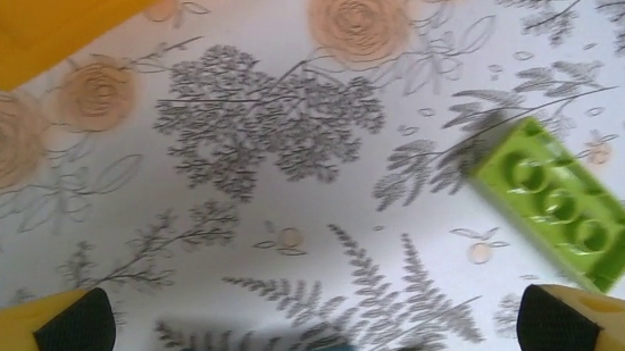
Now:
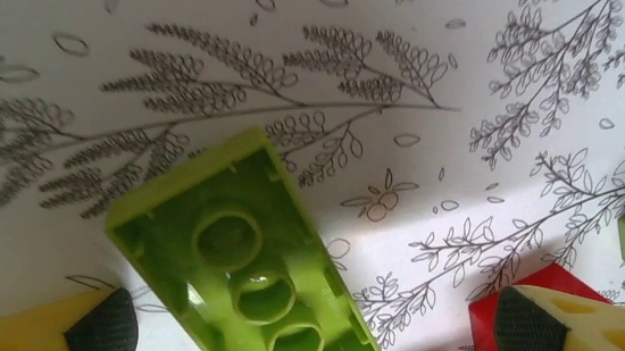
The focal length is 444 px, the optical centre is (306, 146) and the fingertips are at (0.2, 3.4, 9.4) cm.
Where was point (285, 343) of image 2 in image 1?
[589, 240]
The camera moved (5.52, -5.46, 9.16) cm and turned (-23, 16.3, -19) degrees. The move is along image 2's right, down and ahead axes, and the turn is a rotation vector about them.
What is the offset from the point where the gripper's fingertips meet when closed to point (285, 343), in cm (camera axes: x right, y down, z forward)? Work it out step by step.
Same point in image 1: (589, 240)
Lens distortion: small
With the camera's turn undone = (589, 240) rotated by (23, -16.3, 19) degrees = (419, 117)
Shift in y = 117 - 343 = -226 px
Pixels from centre = 117 - 146 = -29 px
Depth = (focal length * move down - pixels from centre * move ahead) / shift = (444 * (-5.46) - (-29) * 9.16) / (-226) = (-2424.24 - (-265.64)) / (-226) = -2158.6 / (-226) = 9.6 cm
Right of the camera = (x - centre x) * depth / focal length = (285 - 306) * 9.6 / 444 = -0.5 cm
Down from the camera = (y - centre y) * depth / focal length = (343 - 146) * 9.6 / 444 = 4.3 cm
From the fingertips = (right, down, depth) - fingertips = (-0.5, 4.3, 9.6) - (0.2, 3.4, 9.4) = (-0.7, 0.9, 0.2) cm
Is that point where the fingertips would close? yes
